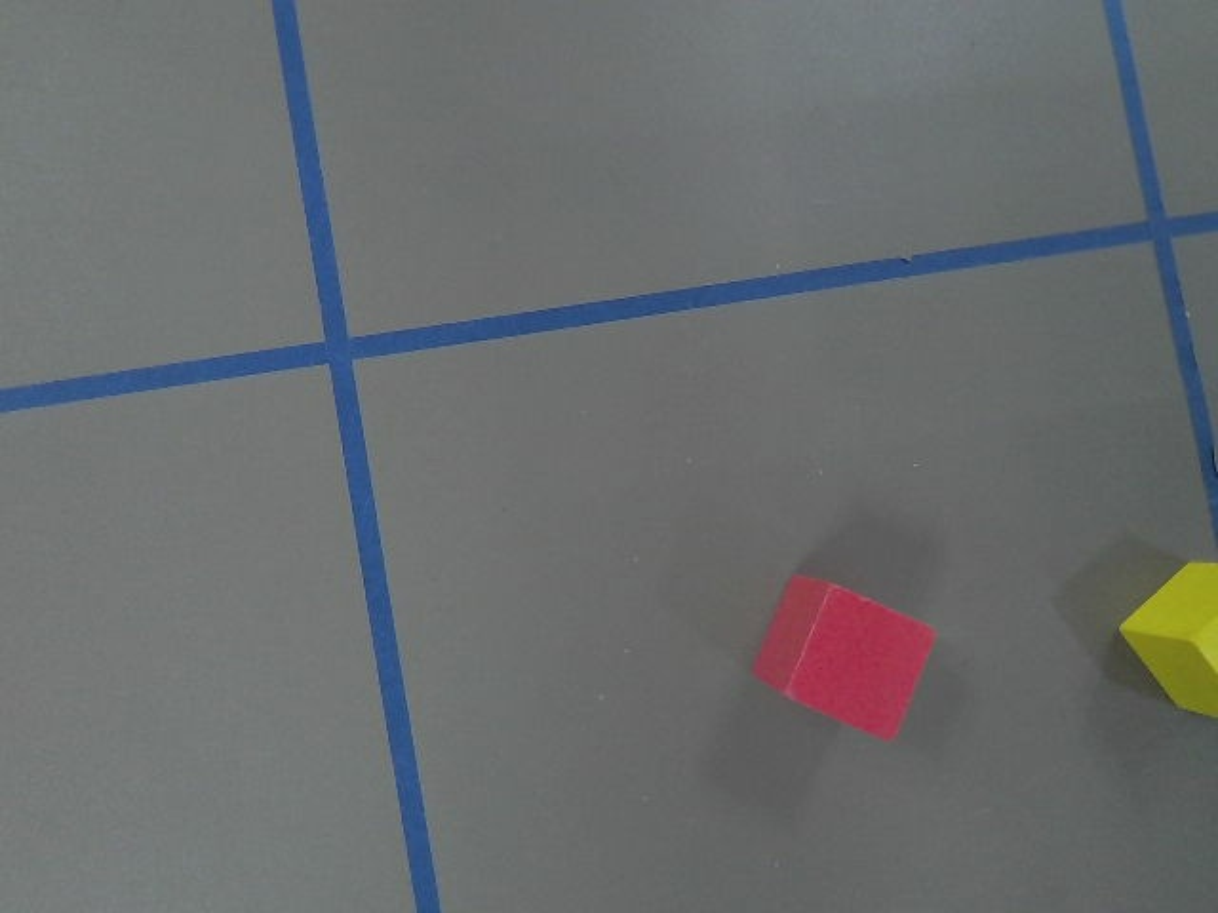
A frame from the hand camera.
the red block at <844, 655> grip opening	6.4 centimeters
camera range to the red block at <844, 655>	35.7 centimeters
